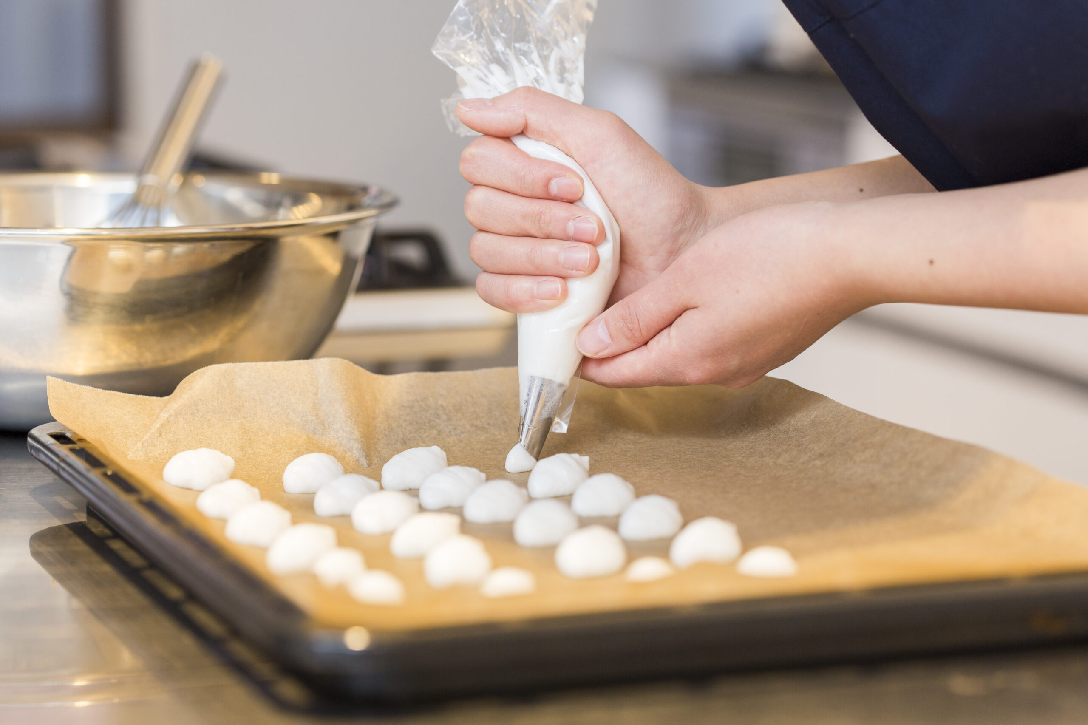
Which one is farther, camera-wise: the metal piping tip at [539, 413] or the metal whisk at [171, 149]? The metal whisk
Quick one: is the metal piping tip at [539, 413] under 3 centimetres wide? Yes
